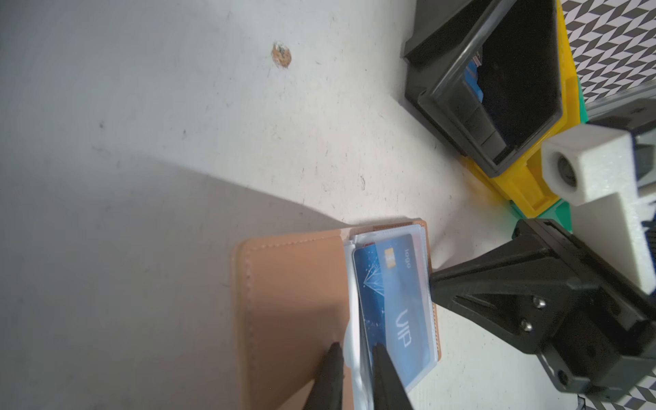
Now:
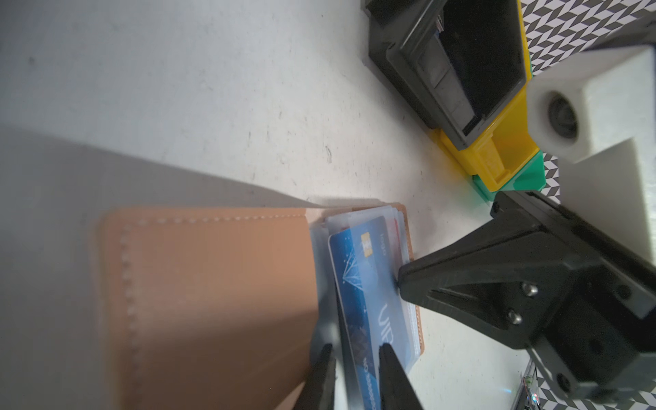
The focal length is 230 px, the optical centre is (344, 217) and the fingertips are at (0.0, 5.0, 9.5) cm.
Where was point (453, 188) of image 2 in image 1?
[487, 211]
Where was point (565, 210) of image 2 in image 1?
[577, 240]
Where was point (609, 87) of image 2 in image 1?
[598, 157]
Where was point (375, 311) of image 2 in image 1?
[394, 313]
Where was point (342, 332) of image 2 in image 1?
[360, 328]
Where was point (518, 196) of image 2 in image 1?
[536, 224]
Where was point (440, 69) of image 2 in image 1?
[469, 108]
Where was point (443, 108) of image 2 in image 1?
[473, 141]
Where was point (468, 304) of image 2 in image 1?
[487, 311]
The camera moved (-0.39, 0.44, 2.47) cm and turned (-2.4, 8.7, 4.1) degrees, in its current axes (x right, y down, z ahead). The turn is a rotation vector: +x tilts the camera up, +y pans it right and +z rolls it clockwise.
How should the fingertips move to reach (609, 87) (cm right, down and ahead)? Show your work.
Match in image 1: (598, 157)
Lens distortion: small
Without the rotation = (598, 157) rotated by (2.4, -8.7, -4.1) degrees = (529, 141)
Parallax in x = 529 - 609 = -80 px
Pixels from centre = 529 - 344 = 185 px
Depth = (focal length · move right - pixels from centre · move ahead) / parallax = (230 · (-0.39) - 185 · 2.47) / (-80) = (-89.7 - 456.95) / (-80) = -546.65 / (-80) = 6.8 cm
Right of the camera ≈ 7.9 cm
Down from the camera ≈ -3.7 cm
From the fingertips = (right, down, depth) - fingertips = (7.9, -3.7, 6.8) - (0.0, 5.0, 9.5) = (7.9, -8.7, -2.7) cm
Is that point where the fingertips would close? no
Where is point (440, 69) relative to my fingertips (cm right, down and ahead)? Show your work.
Match in image 1: (469, 108)
Lens distortion: small
Without the rotation = (469, 108) rotated by (2.4, -8.7, -4.1) degrees = (421, 96)
Parallax in y = 96 - 69 = 27 px
Pixels from centre = 96 - 217 = -121 px
Depth = (focal length · move down - pixels from centre · move ahead) / parallax = (230 · 0.44 - (-121) · 2.47) / 27 = (101.2 - (-298.87)) / 27 = 400.07 / 27 = 14.8 cm
Right of the camera ≈ 6.1 cm
Down from the camera ≈ -9.0 cm
From the fingertips = (right, down, depth) - fingertips = (6.1, -9.0, 14.8) - (0.0, 5.0, 9.5) = (6.1, -14.0, 5.3) cm
Is that point where the fingertips would close? no
